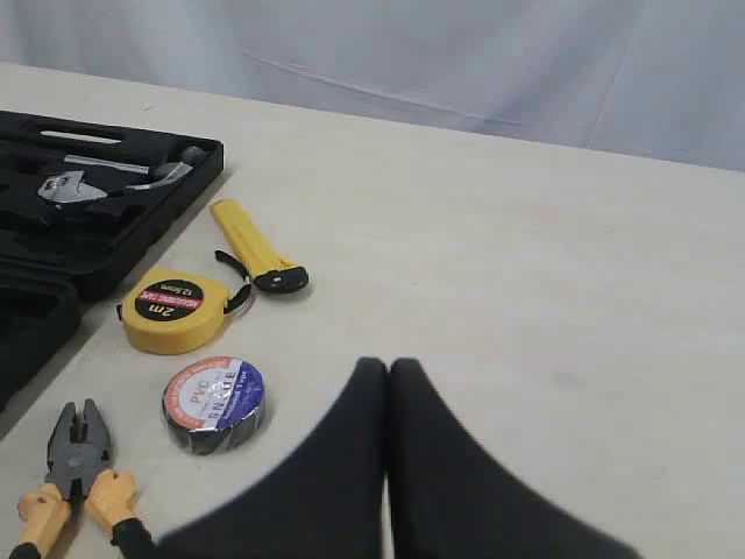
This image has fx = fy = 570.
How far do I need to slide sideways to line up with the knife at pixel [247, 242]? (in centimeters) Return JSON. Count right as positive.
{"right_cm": -9}
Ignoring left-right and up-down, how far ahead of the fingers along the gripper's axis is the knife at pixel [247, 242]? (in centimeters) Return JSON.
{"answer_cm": 31}
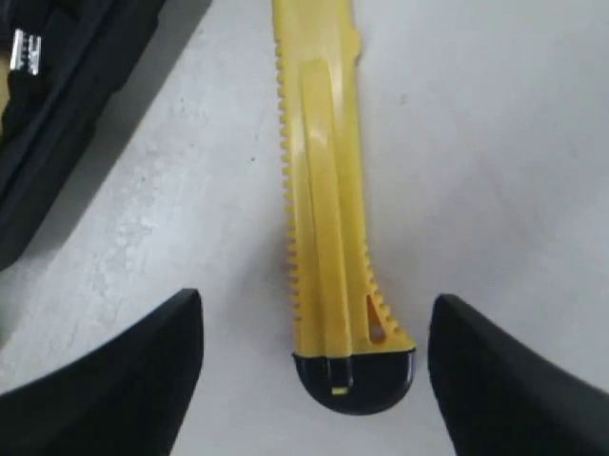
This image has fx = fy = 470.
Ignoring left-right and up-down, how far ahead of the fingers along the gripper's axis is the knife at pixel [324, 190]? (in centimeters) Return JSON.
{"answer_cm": 3}
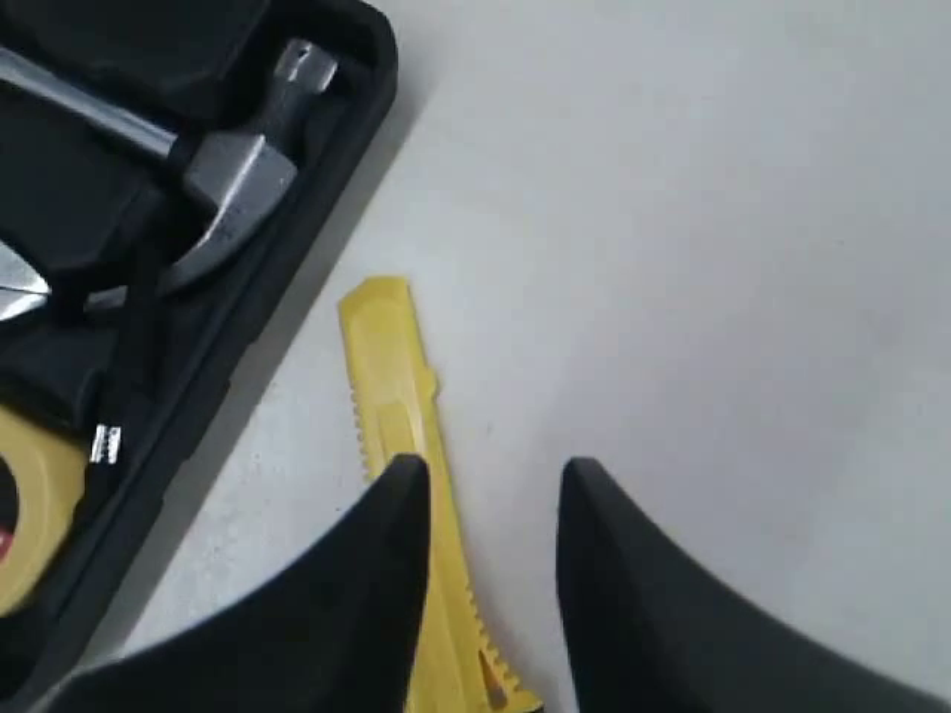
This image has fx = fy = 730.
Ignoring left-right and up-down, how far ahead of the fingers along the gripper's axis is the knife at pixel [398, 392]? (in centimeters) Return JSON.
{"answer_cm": 9}
